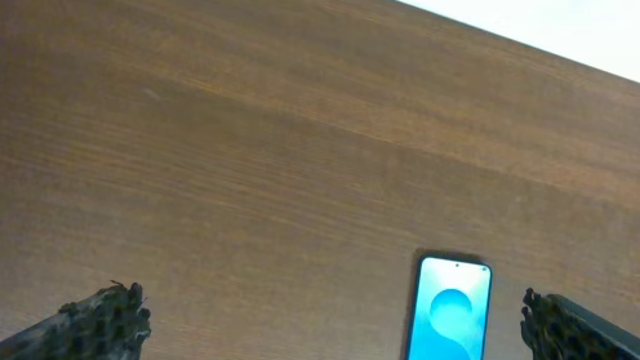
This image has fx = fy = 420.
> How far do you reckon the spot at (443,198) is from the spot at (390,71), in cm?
approximately 14.1 centimetres
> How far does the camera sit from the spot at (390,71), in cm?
approximately 42.7 centimetres
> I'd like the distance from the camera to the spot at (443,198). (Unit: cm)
approximately 42.2 centimetres
